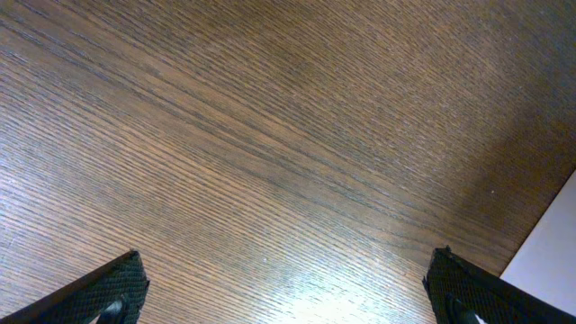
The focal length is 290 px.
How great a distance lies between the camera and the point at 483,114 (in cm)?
16.5

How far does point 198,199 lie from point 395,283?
0.13m

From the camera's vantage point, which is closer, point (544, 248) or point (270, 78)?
point (270, 78)

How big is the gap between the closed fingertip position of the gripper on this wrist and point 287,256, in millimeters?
68

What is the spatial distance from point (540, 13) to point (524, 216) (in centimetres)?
11.9

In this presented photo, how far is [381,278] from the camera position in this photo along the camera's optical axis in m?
0.17

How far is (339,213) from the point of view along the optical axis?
6.35 inches

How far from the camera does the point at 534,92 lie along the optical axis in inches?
6.59

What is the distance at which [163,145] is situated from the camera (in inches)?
5.49

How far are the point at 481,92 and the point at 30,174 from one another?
0.23 m

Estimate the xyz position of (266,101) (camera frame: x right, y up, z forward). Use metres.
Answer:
(-0.011, 0.030, 0.143)

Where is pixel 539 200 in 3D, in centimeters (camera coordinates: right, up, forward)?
(15.8, -2.4, 18.2)

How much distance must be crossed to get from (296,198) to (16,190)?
5.14 inches

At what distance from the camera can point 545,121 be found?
17.2cm

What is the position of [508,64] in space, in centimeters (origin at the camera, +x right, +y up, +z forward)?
(12.3, 5.5, 16.1)

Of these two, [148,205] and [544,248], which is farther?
[544,248]

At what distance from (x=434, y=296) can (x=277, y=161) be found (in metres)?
0.09

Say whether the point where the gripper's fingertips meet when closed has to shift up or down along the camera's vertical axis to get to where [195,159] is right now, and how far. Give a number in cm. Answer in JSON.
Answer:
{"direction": "up", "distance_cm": 3.5}

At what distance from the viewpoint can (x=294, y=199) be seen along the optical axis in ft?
0.51

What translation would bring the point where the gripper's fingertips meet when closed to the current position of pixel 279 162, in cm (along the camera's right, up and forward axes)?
(-0.4, 3.4, 5.5)

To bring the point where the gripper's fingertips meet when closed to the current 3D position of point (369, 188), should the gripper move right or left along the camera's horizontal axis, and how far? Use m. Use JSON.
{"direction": "right", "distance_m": 0.045}

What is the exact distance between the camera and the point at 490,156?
0.560ft

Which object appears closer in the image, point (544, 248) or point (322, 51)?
point (322, 51)

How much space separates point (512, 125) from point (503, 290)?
14.1 cm

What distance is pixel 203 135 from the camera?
14.2 centimetres
